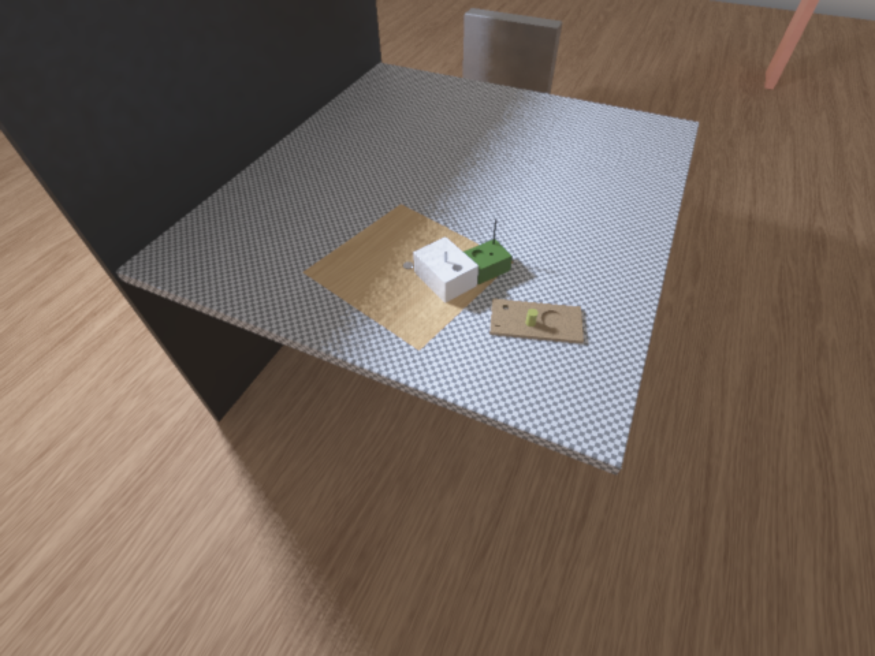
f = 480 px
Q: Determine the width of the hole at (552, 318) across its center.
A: approx. 4.4 centimetres
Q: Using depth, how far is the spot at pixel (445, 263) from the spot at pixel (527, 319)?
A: approx. 19.6 centimetres
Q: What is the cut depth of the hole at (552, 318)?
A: approx. 0.6 centimetres
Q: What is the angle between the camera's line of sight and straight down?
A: approx. 40 degrees
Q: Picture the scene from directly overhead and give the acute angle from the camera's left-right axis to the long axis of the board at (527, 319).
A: approx. 8 degrees
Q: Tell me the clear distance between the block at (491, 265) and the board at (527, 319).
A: approx. 5.2 centimetres
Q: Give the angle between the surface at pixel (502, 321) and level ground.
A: approx. 0 degrees
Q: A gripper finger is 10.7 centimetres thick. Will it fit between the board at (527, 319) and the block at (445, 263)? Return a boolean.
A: false
